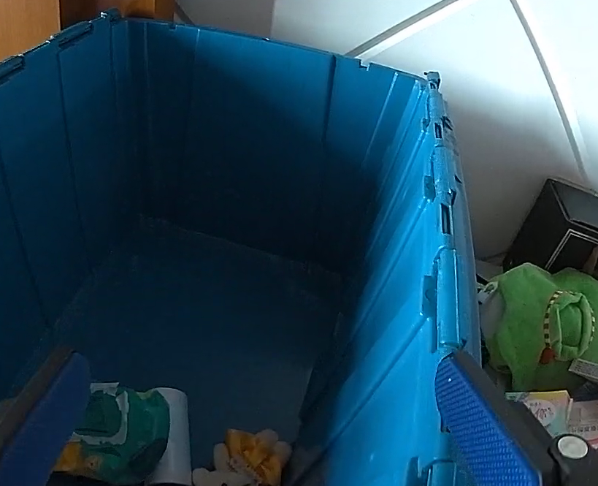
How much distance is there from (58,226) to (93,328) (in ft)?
0.428

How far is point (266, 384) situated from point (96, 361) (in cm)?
19.8

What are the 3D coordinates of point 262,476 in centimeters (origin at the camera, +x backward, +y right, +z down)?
(-38.3, -3.1, 22.1)

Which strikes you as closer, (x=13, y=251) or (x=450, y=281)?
(x=450, y=281)

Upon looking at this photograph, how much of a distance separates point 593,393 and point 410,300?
17.02 inches

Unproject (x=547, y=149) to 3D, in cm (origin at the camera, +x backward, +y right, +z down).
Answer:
(-60.7, 38.5, -13.9)

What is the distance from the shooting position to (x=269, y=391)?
48.2 centimetres

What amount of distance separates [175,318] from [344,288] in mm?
212

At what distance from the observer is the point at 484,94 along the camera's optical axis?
581 mm

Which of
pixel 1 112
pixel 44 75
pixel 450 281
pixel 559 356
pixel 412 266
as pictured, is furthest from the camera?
pixel 559 356

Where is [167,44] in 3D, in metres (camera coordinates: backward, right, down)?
(-0.497, -0.158, -0.243)

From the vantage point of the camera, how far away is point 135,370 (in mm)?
467

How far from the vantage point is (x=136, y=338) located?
499mm

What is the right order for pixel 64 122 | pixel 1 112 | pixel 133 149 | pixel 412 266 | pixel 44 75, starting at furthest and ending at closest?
pixel 133 149 → pixel 64 122 → pixel 44 75 → pixel 1 112 → pixel 412 266

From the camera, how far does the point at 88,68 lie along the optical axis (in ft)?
1.450

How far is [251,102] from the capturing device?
1.712 feet

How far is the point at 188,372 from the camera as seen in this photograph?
1.580 feet

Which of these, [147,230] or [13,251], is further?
[147,230]

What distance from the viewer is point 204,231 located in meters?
0.652

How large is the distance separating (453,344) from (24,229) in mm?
415

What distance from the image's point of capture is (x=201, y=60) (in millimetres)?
502

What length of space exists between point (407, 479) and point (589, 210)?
23.43 inches

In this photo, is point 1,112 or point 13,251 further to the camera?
point 13,251
